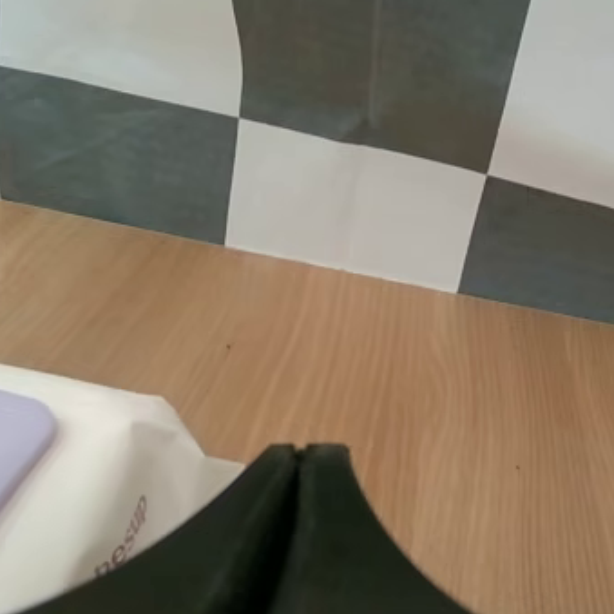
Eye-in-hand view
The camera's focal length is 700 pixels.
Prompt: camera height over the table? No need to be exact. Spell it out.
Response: Twenty-three centimetres

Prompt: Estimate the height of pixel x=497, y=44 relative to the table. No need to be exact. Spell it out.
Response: Sixteen centimetres

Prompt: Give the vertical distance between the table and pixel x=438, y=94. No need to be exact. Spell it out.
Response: Twelve centimetres

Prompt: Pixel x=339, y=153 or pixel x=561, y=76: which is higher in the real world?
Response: Pixel x=561, y=76

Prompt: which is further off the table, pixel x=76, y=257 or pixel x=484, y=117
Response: Pixel x=484, y=117

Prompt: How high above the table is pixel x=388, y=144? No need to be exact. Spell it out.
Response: Nine centimetres

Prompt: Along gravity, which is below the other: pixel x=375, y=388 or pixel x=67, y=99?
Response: Pixel x=375, y=388

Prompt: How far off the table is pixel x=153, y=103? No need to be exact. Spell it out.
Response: Eight centimetres

